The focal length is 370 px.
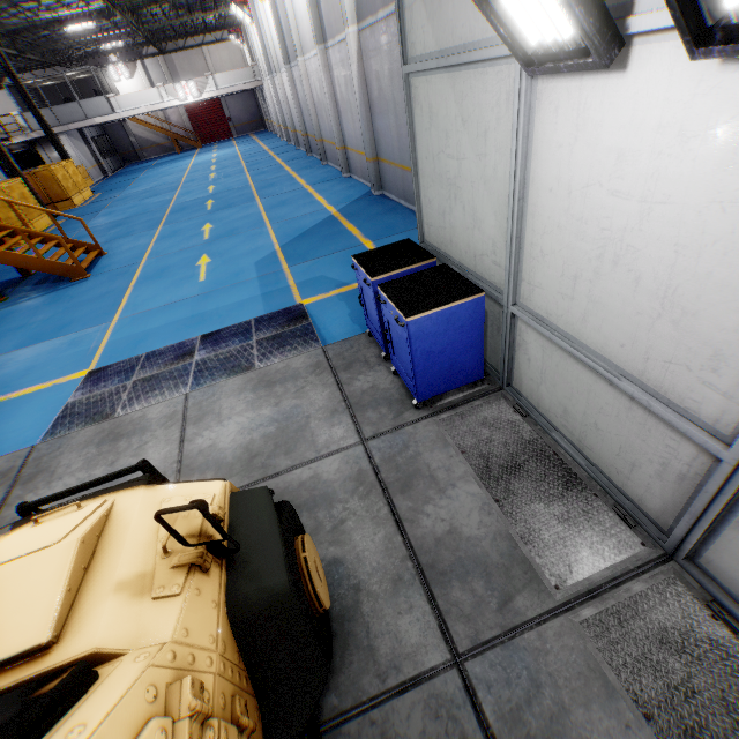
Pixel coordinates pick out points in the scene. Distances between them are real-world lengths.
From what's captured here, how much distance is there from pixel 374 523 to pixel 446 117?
378cm

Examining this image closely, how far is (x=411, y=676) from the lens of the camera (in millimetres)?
2352

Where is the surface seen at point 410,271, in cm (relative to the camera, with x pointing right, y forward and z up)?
(47, 421, 111)

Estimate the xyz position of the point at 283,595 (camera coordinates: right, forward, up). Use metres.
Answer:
(-0.41, 1.77, -1.08)

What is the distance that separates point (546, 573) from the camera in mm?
2654

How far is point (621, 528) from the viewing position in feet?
9.17

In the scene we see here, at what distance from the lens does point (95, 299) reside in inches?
369

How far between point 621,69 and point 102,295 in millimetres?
11220

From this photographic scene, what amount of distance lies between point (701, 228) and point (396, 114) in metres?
9.39

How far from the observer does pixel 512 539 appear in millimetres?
2877

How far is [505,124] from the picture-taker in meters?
2.77

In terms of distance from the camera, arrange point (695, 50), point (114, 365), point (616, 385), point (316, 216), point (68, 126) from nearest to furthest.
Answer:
point (695, 50) → point (616, 385) → point (114, 365) → point (316, 216) → point (68, 126)

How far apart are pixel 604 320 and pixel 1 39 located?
4038 cm

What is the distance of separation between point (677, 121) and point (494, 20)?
1095 mm

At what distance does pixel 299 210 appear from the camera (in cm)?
1241

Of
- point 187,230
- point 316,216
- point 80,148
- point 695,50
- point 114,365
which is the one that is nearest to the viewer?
point 695,50

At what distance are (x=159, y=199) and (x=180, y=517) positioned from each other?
2250cm

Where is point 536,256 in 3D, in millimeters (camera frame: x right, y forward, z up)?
(1331, 2947, 898)

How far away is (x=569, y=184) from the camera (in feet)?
7.88

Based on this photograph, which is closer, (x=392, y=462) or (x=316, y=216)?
(x=392, y=462)

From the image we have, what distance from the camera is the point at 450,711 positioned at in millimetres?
2191

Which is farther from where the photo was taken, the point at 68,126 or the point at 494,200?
the point at 68,126
